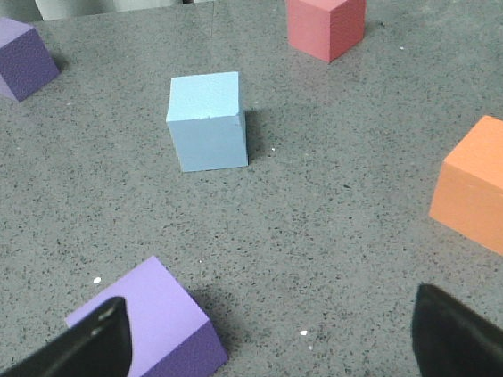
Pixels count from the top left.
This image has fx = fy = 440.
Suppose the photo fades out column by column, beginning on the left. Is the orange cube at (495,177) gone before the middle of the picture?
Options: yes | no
no
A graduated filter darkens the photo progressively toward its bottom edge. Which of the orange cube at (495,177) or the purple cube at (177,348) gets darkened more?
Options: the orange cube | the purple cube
the purple cube
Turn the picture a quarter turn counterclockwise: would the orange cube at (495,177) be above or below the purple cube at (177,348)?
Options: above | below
above
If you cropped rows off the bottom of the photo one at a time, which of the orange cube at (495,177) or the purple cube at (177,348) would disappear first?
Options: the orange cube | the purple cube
the purple cube
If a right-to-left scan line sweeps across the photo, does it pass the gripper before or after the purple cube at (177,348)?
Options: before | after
before
